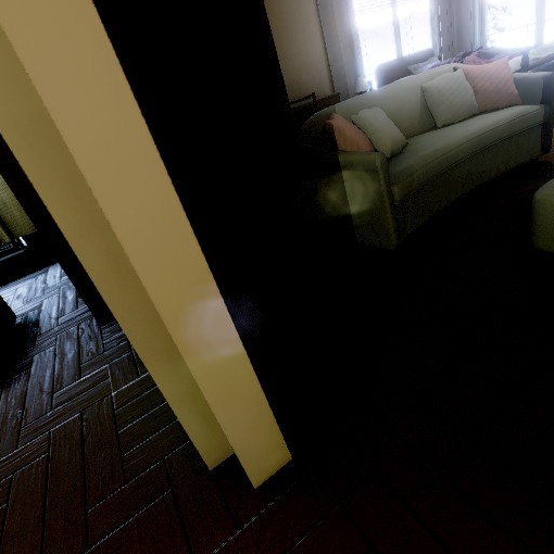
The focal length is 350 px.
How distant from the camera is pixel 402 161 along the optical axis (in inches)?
85.3

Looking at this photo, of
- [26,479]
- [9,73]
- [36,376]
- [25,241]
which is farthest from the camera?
[25,241]

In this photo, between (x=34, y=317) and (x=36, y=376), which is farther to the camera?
(x=34, y=317)

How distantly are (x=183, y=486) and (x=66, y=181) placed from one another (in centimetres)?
109

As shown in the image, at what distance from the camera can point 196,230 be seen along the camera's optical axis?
1.06m

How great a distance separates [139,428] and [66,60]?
1452 mm

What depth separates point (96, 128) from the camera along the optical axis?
663 millimetres

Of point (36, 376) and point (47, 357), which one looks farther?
point (47, 357)

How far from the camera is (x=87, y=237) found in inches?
34.7

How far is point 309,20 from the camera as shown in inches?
178

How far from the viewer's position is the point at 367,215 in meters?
2.08

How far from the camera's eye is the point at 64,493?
144cm

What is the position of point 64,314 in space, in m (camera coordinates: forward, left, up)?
(2.84, 1.66, -0.28)

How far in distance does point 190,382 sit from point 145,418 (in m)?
0.64

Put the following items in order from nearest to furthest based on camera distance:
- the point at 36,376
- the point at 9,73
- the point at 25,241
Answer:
the point at 9,73
the point at 36,376
the point at 25,241

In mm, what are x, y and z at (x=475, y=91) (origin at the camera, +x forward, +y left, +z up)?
(2600, -1592, 1494)

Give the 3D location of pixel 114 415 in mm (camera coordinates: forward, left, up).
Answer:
(1718, 751, -633)

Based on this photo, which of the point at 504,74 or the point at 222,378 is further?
the point at 504,74

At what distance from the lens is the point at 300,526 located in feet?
3.56

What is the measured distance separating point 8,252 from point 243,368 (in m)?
3.99

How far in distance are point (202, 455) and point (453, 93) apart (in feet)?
9.56

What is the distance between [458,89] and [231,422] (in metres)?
2.86

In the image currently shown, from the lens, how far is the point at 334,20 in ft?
15.4
